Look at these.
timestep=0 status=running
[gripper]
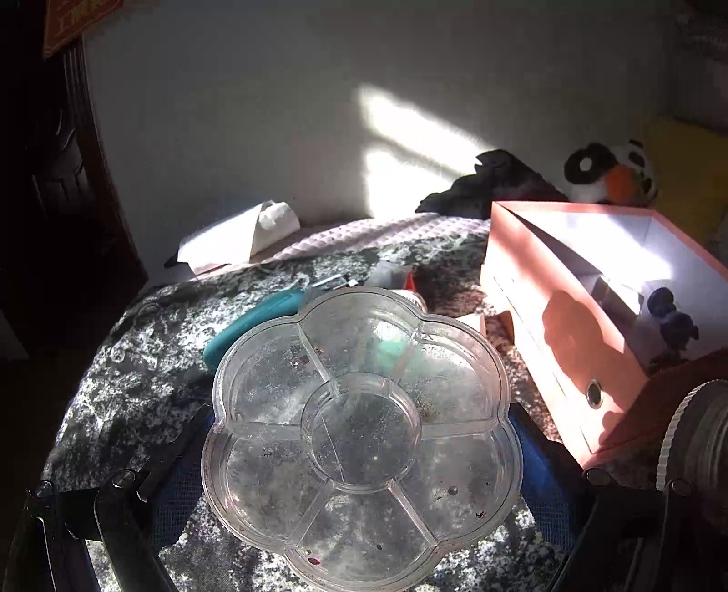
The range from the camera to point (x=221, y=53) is 51 cm.
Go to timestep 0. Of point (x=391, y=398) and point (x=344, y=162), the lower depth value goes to point (x=391, y=398).
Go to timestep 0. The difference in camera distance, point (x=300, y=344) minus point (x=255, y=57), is -42 cm.
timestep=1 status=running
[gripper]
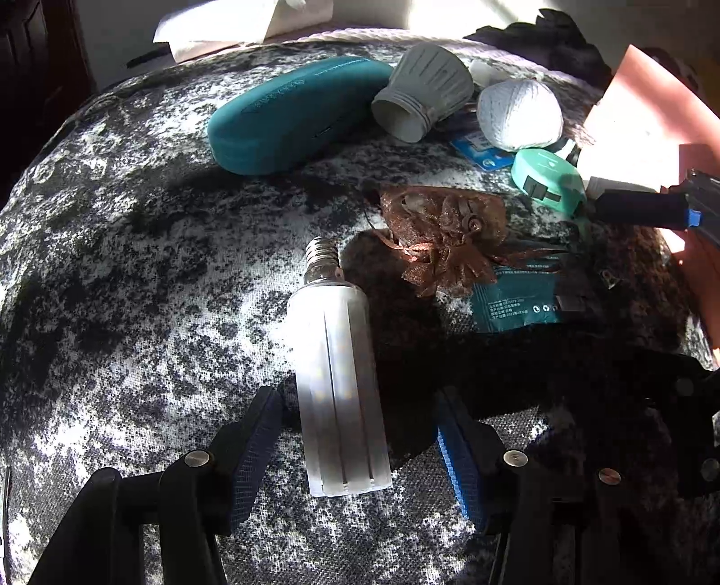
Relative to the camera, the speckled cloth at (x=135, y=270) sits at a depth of 13 cm.
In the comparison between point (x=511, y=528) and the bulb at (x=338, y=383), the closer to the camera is point (x=511, y=528).
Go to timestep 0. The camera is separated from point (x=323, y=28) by 50 cm.
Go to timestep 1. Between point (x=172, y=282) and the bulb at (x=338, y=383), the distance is 9 cm.
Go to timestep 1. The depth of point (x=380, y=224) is 16 cm.
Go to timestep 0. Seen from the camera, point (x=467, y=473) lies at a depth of 8 cm.
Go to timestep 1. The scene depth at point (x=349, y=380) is 10 cm.
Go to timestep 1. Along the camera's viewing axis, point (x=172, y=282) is 13 cm out.
